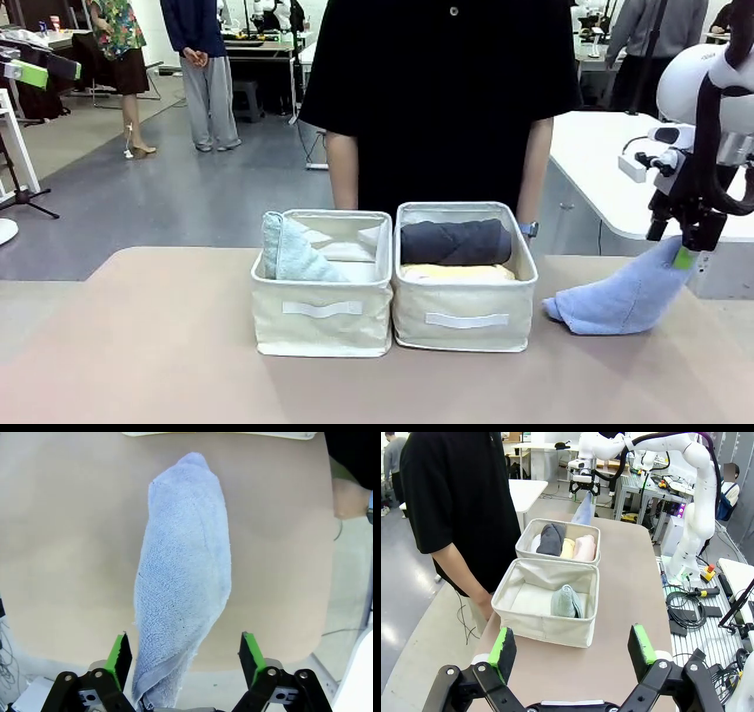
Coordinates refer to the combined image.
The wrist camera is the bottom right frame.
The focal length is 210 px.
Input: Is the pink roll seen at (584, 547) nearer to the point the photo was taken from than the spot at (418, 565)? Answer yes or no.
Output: yes
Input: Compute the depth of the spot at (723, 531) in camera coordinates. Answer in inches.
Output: 115.6 inches
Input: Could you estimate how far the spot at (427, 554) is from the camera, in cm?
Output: 219.6 centimeters
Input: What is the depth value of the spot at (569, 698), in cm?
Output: 48.0 centimeters
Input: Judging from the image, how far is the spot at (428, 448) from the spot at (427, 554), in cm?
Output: 228.5 centimeters
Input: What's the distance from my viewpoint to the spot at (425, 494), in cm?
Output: 41.6 centimeters
